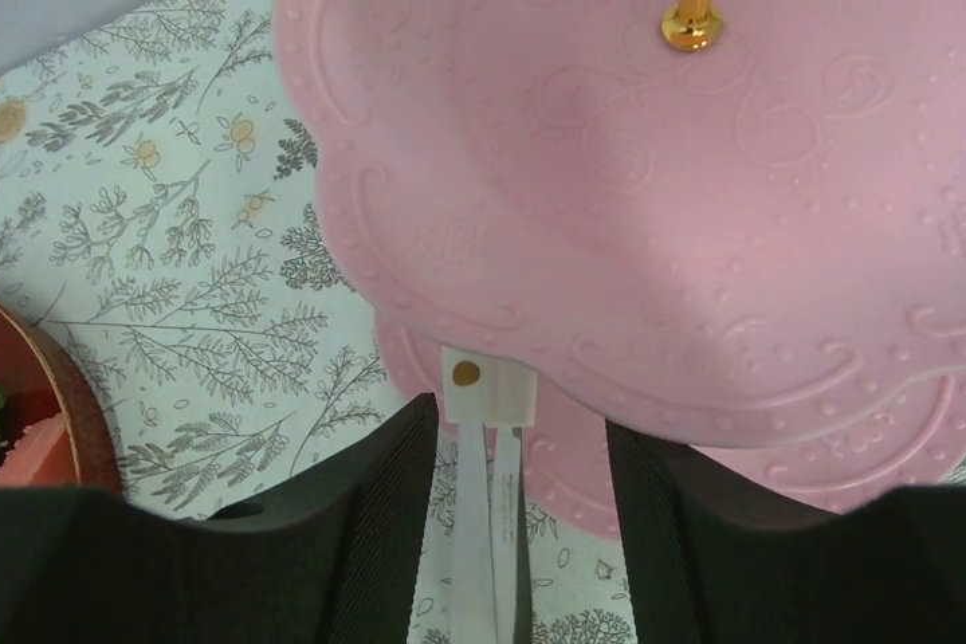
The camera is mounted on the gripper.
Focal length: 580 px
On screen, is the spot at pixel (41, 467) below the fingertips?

Yes.

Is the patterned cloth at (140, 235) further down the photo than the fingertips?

No.

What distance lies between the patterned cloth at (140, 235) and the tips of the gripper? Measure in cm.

26 centimetres.

